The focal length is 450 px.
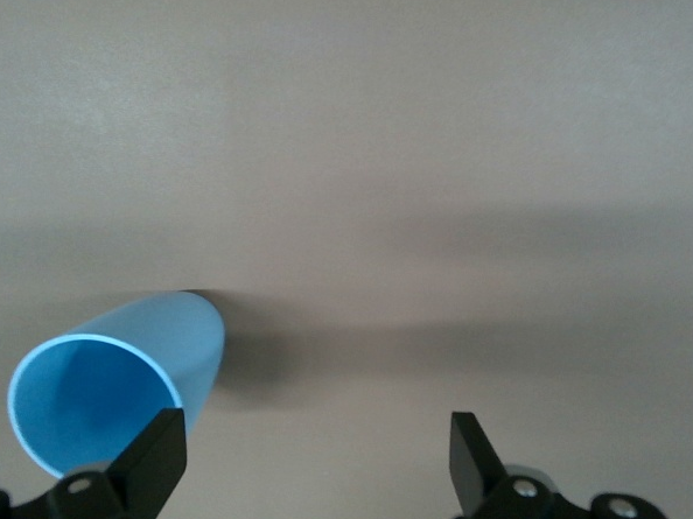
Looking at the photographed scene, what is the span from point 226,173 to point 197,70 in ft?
0.199

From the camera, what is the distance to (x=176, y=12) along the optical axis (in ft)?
0.835

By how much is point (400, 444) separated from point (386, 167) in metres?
0.190

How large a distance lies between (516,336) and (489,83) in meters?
0.158

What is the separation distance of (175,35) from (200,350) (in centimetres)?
17.9

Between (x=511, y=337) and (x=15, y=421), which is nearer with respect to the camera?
(x=15, y=421)

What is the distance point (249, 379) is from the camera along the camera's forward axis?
30.6cm

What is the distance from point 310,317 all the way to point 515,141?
0.166m

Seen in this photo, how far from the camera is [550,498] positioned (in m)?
0.101

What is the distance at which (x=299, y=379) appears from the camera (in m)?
0.305

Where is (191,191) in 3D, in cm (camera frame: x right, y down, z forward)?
(-9.5, -4.2, 27.8)

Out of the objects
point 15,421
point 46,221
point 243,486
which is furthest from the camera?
point 243,486

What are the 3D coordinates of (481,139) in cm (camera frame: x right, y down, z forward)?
(8.0, -7.1, 26.5)

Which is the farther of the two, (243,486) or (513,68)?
(243,486)

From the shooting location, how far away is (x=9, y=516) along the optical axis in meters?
0.102

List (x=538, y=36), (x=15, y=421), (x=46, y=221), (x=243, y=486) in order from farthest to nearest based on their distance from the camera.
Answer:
(x=243, y=486) → (x=46, y=221) → (x=538, y=36) → (x=15, y=421)

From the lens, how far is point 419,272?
28.5cm

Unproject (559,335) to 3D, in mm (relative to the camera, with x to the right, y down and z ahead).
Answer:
(139, 49, 291)

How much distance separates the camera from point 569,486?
316mm

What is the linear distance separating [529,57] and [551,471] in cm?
27.4

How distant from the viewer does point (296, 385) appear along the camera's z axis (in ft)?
1.003

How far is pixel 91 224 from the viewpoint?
0.935 feet

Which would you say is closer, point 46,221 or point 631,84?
point 631,84
